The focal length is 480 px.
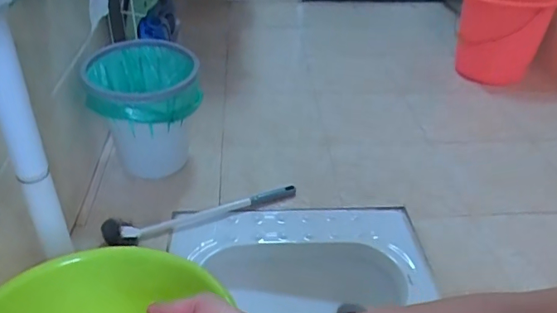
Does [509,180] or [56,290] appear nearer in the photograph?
[56,290]

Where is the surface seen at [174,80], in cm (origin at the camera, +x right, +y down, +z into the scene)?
(-25.5, -18.6, 117.4)

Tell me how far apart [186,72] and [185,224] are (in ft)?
1.200

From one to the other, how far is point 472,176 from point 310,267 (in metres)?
0.514

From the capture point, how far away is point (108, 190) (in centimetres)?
113.5

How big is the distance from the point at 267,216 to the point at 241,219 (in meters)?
0.062

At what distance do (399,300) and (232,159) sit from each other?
65.2 cm

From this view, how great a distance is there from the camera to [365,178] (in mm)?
1201

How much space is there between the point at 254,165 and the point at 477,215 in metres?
0.638

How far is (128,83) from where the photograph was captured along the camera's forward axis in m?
1.180

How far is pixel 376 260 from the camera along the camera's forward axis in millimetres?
1068

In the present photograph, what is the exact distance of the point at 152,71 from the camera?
1184 millimetres

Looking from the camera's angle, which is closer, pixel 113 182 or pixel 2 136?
pixel 2 136

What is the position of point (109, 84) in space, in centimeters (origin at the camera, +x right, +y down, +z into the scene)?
(-40.4, -17.4, 114.7)

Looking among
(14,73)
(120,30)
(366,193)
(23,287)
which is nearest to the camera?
(23,287)

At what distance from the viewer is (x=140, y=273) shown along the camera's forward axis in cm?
60.1

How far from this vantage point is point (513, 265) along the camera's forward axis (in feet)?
3.569

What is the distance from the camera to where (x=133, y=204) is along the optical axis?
1150mm

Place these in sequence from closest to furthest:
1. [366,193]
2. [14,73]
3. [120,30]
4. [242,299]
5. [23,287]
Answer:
[23,287] < [14,73] < [242,299] < [366,193] < [120,30]

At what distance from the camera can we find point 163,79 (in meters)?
1.187

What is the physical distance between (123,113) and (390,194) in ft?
2.149

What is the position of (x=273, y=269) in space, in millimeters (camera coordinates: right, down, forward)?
(-12, 255, 1080)

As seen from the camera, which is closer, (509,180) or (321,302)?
(321,302)
